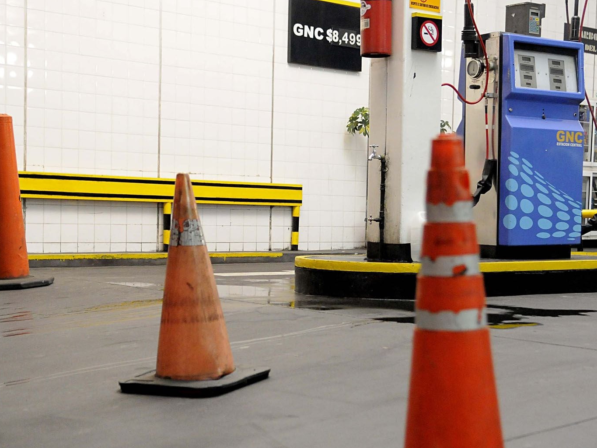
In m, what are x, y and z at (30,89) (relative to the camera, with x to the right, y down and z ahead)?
(-3.20, -1.61, 9.71)

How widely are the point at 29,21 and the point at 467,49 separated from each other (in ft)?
18.3

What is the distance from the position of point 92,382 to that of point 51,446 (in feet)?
2.77

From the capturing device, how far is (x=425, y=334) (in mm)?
1765

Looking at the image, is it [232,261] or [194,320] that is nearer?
[194,320]

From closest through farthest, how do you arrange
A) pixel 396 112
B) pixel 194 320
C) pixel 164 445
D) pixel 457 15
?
1. pixel 164 445
2. pixel 194 320
3. pixel 396 112
4. pixel 457 15

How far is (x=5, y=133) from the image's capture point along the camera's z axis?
6888mm

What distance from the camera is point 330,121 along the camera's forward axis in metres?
12.0

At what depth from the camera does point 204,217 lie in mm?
10962

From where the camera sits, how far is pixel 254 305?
554 cm

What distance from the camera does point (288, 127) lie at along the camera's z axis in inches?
458

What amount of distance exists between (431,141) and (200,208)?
30.5 ft

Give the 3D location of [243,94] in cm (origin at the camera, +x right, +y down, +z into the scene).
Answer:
(-77, -181, 1121)

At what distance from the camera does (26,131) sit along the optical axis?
31.8 feet

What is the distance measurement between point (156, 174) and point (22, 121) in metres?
1.77

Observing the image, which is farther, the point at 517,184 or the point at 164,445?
the point at 517,184

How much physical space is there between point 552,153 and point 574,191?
440 mm

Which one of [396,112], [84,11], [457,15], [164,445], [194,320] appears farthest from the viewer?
[457,15]

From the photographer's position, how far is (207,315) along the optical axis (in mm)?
3158

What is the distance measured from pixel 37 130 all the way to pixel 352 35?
193 inches

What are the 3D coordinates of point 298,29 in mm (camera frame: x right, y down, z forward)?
(8, -2839, 11627)

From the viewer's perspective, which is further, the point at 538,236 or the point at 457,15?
the point at 457,15

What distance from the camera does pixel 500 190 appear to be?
661 cm
